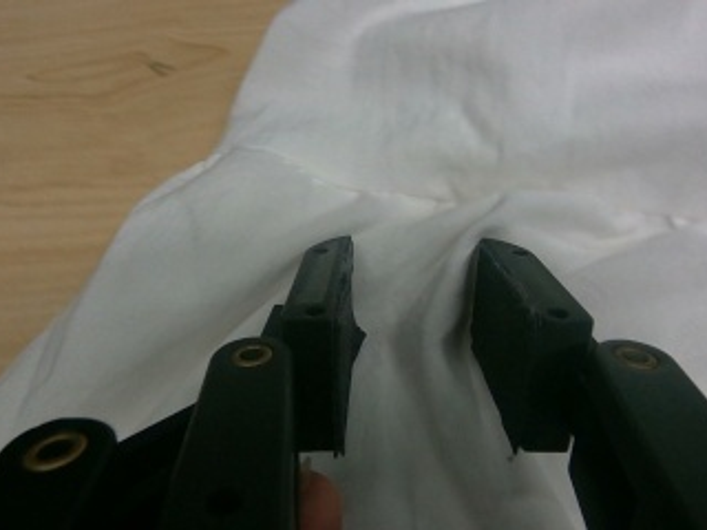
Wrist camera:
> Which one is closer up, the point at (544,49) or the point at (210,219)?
point at (210,219)
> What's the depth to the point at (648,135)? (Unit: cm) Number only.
12.5
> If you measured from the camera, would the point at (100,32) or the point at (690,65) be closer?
point at (690,65)
